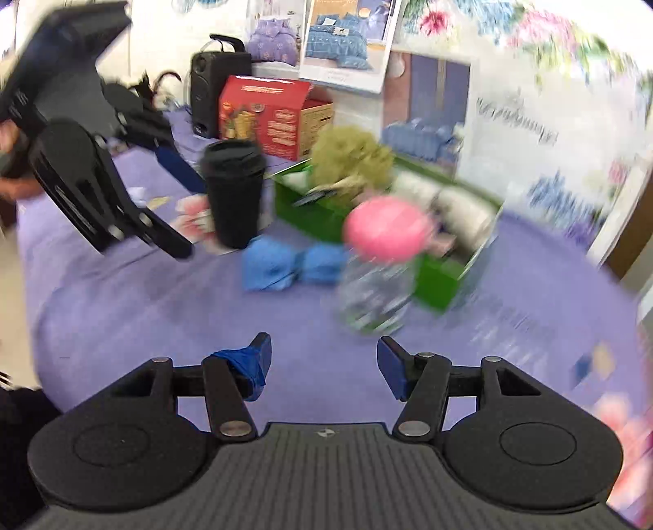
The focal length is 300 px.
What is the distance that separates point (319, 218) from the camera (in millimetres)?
374

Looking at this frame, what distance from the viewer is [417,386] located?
7.6cm

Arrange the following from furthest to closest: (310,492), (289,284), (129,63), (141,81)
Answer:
(129,63) → (141,81) → (289,284) → (310,492)

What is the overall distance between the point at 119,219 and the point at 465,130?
50.5 centimetres

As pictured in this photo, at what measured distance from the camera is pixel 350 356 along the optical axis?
27.7 cm

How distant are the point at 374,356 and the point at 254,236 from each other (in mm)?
212

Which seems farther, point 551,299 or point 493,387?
point 551,299

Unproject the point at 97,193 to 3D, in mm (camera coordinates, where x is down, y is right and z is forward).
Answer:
(-43, -136, 139)

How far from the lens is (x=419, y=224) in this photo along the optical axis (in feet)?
0.784

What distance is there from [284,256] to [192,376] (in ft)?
0.778

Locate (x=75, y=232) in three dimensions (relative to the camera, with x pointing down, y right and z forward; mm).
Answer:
(-54, -398, 358)

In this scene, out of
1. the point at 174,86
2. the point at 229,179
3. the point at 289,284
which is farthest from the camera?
the point at 174,86

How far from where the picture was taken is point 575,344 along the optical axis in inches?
11.44

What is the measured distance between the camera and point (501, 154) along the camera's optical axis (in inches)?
17.20

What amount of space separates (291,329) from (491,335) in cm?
22.2

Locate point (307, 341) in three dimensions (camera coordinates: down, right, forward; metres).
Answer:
(0.072, -0.018, 0.286)

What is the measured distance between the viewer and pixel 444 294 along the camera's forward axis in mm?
301

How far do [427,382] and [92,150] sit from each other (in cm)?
22.2

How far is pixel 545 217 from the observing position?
432 millimetres

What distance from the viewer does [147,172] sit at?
0.509 metres

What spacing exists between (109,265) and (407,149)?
1.778 feet

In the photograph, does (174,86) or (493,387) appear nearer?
(493,387)

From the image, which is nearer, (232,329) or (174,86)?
(232,329)
